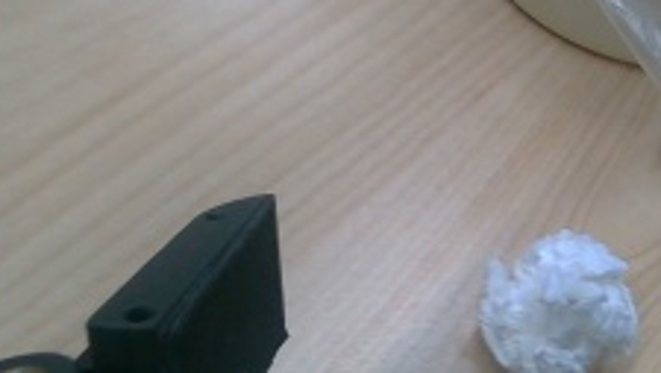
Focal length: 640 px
For the crumpled paper ball @ [559, 312] and the surface at [71, 277], which is farther from the camera?
Answer:
surface at [71, 277]
Does the surface at [151, 71] sit beyond the 97 millimeters mark from the camera? Yes or no?
Answer:
Yes
What's the depth to the surface at [586, 45] (millimeters)?
Answer:
197
How far does the surface at [365, 71] lie from the point of view of this shot (millimeters)?
Answer:
200
How far away does the surface at [195, 86] sit from the point where this was shot (millimeters)?
Answer:
200
I'd like the distance from the camera to the surface at [95, 286]. Use millimeters.
Answer:
166
